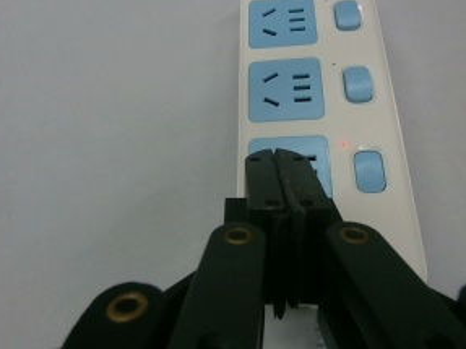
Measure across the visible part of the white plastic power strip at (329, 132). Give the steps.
Physical size ≈ 7.1 cm
Edge pixels: (239, 149), (398, 120)
Apparent size = sqrt((398 - 239)^2 + (149 - 120)^2) = 162 px
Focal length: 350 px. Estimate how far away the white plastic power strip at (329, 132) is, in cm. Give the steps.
Depth = focal length * physical size / apparent size = 350 * 7.1 / 162 = 15.3 cm
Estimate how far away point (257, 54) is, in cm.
17.6
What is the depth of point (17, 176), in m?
0.199
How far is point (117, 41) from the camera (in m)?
0.232
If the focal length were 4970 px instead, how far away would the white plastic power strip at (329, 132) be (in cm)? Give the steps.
Depth = focal length * physical size / apparent size = 4970 * 7.1 / 162 = 217.8 cm
